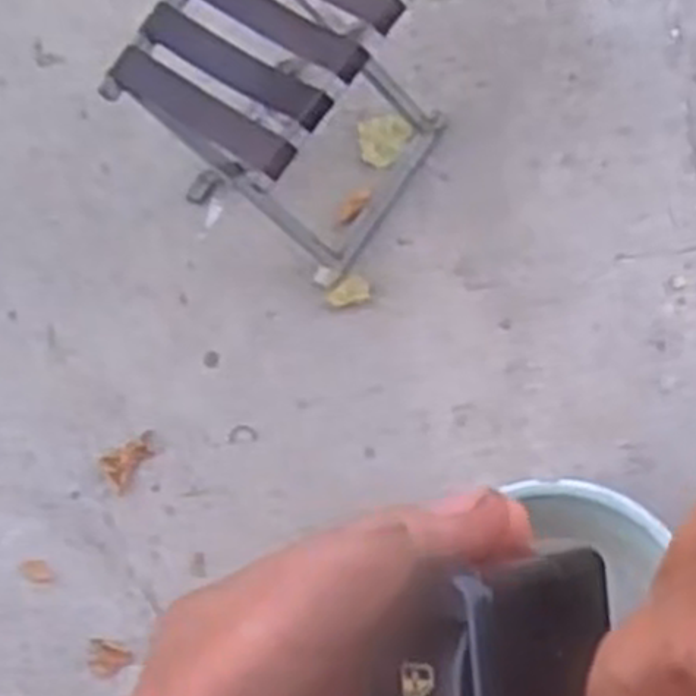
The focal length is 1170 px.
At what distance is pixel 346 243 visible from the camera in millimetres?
1629

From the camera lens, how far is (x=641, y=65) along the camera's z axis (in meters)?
1.619

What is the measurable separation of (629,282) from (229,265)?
553 mm

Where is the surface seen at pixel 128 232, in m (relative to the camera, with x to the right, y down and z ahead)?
(-0.303, -0.158, 1.686)

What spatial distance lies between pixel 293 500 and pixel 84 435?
0.322 meters

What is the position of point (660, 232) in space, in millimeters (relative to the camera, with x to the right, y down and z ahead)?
(420, -156, 1571)

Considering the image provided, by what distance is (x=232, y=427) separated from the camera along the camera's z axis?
1.633 meters

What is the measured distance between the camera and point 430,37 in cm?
170.3

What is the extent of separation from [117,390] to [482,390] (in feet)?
1.675

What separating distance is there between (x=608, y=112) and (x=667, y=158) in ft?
0.334

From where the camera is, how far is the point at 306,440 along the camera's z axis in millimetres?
1601

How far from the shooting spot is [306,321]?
1640mm

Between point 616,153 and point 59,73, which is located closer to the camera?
point 616,153

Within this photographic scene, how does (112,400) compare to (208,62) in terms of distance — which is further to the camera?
(112,400)

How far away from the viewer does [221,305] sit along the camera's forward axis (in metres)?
1.670

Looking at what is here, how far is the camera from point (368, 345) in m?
1.603

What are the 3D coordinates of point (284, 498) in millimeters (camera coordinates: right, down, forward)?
(-85, 203, 1576)

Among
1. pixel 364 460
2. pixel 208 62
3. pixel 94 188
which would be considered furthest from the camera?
pixel 94 188

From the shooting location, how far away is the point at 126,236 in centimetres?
168.6

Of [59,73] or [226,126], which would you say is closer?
[226,126]

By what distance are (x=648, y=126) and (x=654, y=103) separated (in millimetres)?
34

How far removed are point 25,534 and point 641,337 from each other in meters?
0.883

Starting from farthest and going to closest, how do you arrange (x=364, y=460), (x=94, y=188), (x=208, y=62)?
(x=94, y=188) → (x=364, y=460) → (x=208, y=62)
